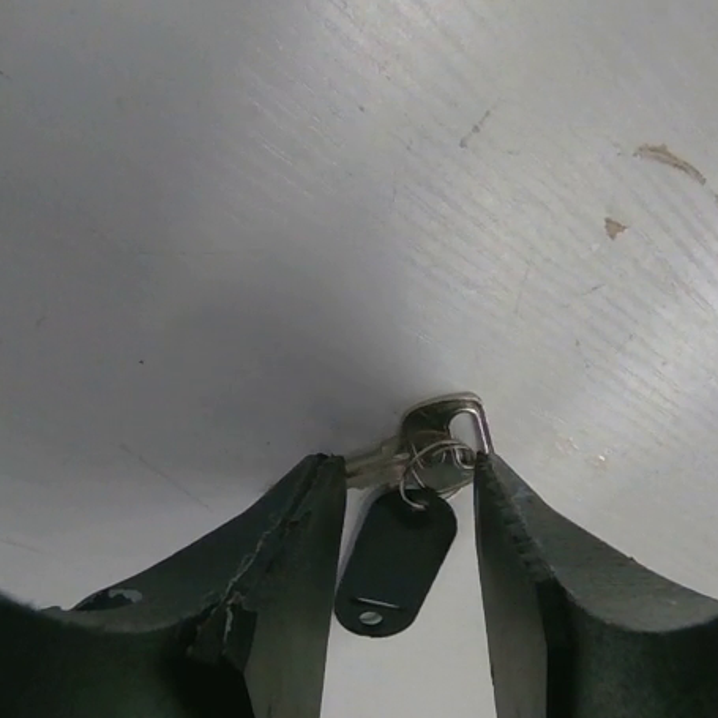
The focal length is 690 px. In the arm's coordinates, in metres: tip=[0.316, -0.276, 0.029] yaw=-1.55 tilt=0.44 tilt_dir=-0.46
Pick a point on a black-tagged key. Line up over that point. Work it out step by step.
Black-tagged key: at (445, 430)
Going straight down, the gripper lands at: (400, 452)
Gap right in the picture: about 0.010 m
Gap up in the picture: about 0.004 m
Picture right, in the arm's axes = (cos(yaw), sin(yaw)) = (cos(-1.55), sin(-1.55)) = (0.021, -1.000)
Picture up, in the arm's axes = (-sin(yaw), cos(yaw)) = (1.000, 0.021)
Move = gap right * picture right + gap up * picture up = 0.010 * (0.021, -1.000) + 0.004 * (1.000, 0.021) = (0.004, -0.010) m
Target = tip + move = (0.316, -0.276) + (0.004, -0.010) = (0.320, -0.286) m
Length of the move = sqrt(0.004^2 + (-0.010)^2) = 0.011 m
Lined up before the move (within 0.02 m)? 0.011 < 0.02, so yes
